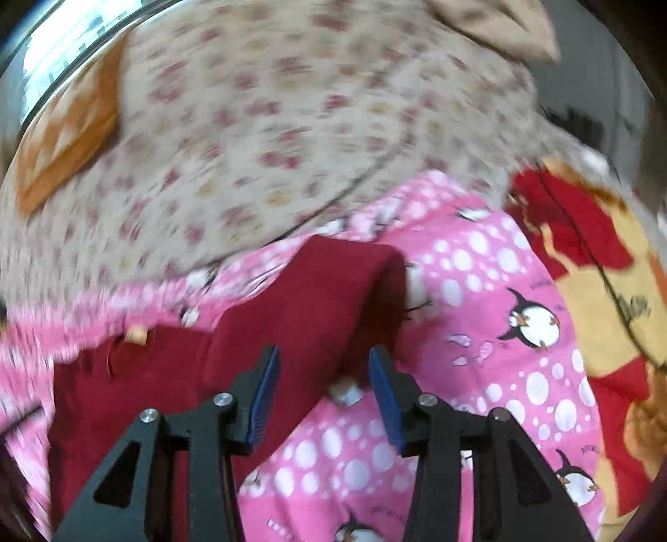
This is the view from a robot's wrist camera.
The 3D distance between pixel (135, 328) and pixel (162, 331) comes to 59mm.
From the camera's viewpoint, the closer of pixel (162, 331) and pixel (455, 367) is pixel (455, 367).
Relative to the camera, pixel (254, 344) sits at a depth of 225mm.
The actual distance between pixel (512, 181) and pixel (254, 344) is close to 367mm.
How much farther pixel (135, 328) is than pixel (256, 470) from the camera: 134mm.
